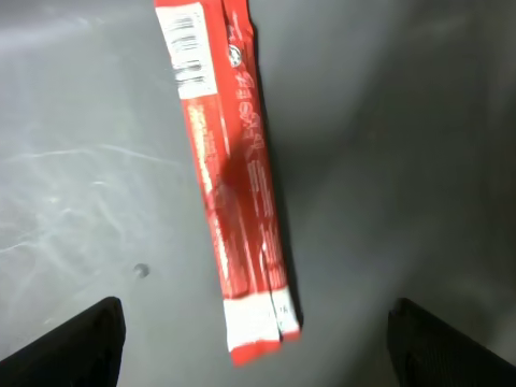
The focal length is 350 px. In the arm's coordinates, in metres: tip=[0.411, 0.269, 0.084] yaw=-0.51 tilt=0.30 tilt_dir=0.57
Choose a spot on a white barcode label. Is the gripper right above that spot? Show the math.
White barcode label: at (182, 19)
Going straight down, the gripper lands at: (234, 254)
Offset right in the picture ~ -0.018 m
Offset up in the picture ~ 0.090 m
Picture right, in the arm's axes = (cos(yaw), sin(yaw)) = (cos(-0.51), sin(-0.51)) = (0.873, -0.488)
Picture up, in the arm's axes = (-sin(yaw), cos(yaw)) = (0.488, 0.873)
Move = offset right * picture right + offset up * picture up = -0.018 * (0.873, -0.488) + 0.090 * (0.488, 0.873) = (0.028, 0.087) m
Target = tip + move = (0.411, 0.269) + (0.028, 0.087) = (0.439, 0.356) m
Distance to move = sqrt(0.028**2 + 0.087**2) = 0.091 m
Lined up (within 0.02 m)? 0.091 >= 0.02, so no
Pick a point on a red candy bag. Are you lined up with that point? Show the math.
Red candy bag: at (205, 26)
Going straight down, the gripper lands at: (234, 254)
Offset right in the picture ~ -0.010 m
Offset up in the picture ~ 0.087 m
Picture right, in the arm's axes = (cos(yaw), sin(yaw)) = (cos(-0.51), sin(-0.51)) = (0.873, -0.488)
Picture up, in the arm's axes = (-sin(yaw), cos(yaw)) = (0.488, 0.873)
Move = offset right * picture right + offset up * picture up = -0.010 * (0.873, -0.488) + 0.087 * (0.488, 0.873) = (0.034, 0.081) m
Target = tip + move = (0.411, 0.269) + (0.034, 0.081) = (0.445, 0.350) m
Distance to move = sqrt(0.034**2 + 0.081**2) = 0.088 m
Lined up (within 0.02 m)? 0.088 >= 0.02, so no
